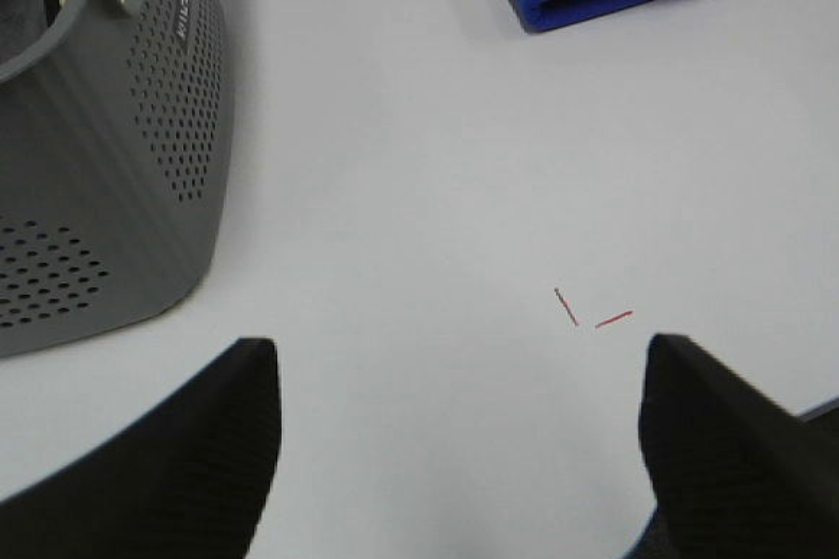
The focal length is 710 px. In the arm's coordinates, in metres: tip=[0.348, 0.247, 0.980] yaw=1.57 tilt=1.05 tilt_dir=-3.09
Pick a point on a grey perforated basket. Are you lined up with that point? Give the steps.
Grey perforated basket: at (109, 161)
Going straight down, the gripper lands: below the image
Error right in the image ≈ -0.174 m
Error up in the image ≈ 0.178 m
Image right, in the arm's axes = (cos(yaw), sin(yaw)) = (cos(1.57), sin(1.57)) = (0.001, 1.000)
Image up, in the arm's axes = (-sin(yaw), cos(yaw)) = (-1.000, 0.001)
Move = error right × image right + error up × image up = -0.174 × (0.001, 1.000) + 0.178 × (-1.000, 0.001) = (-0.178, -0.174) m
Target = tip + move = (0.348, 0.247) + (-0.178, -0.174) = (0.170, 0.073) m
Distance to move = √((-0.178)² + (-0.174)²) = 0.249 m
Lined up (within 0.02 m)? 0.249 ≥ 0.02, so no
